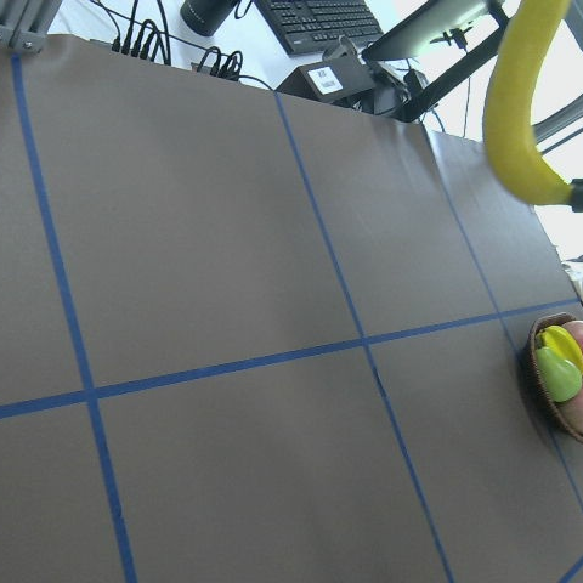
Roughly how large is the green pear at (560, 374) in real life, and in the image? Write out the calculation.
Physical size ≈ 9.1 cm
Edge pixels: (546, 346), (572, 397)
Size in pixels = √((572 - 546)² + (397 - 346)²) = 57 px
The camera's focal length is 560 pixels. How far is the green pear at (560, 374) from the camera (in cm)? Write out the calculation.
Depth = focal length · physical size / size in pixels = 560 · 9.1 / 57 = 89.4 cm
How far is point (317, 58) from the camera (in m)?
1.186
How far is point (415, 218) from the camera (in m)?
0.967
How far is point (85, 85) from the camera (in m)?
0.630
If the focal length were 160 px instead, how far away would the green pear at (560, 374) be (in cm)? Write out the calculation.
Depth = focal length · physical size / size in pixels = 160 · 9.1 / 57 = 25.5 cm
